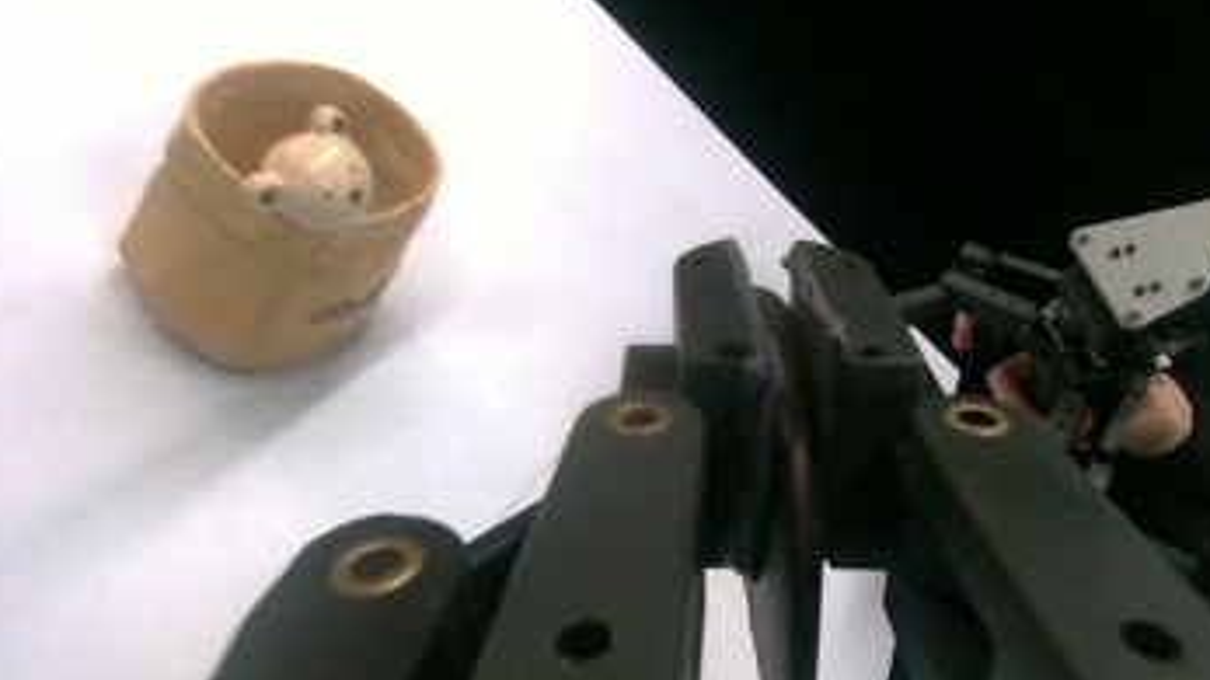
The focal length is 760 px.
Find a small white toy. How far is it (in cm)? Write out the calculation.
Position in the image: (315, 176)
Endpoints: (279, 216), (356, 151)
Size in the image = sqrt((356 - 279)^2 + (216 - 151)^2) = 101 px
Physical size: about 2.7 cm
Distance = focal length * physical size / size in the image = 760 * 2.7 / 101 = 20.3 cm
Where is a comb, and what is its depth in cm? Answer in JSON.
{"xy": [789, 469], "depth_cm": 9.1}
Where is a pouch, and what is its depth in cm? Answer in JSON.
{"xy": [266, 238], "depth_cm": 22.1}
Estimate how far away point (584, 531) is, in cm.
6.6
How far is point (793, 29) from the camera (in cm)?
95.7
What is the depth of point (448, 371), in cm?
31.8
